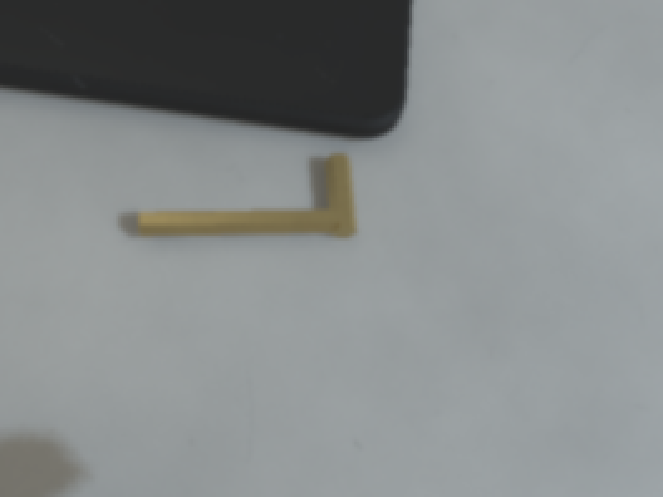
How far from the camera would you say the point at 370,76 is, in millimeters? Format: JSON
=> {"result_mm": 205}
Need depth of the point at 619,6 from the camera. Measure in millimeters. Format: JSON
=> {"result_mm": 237}
Does the point at 453,483 lie farther from the camera than the point at 415,26? Format: JSON
=> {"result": false}
Give me the range from the camera to the hex key at 267,222. Measure in millimeters. Format: JSON
=> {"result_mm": 189}
Tell me the distance from the camera to the point at 13,76. Measure in millimeters. Format: JSON
=> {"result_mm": 194}
Tell me: the point at 41,392 or the point at 129,111, which is nearer the camera? Format: JSON
=> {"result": "point at 41,392"}
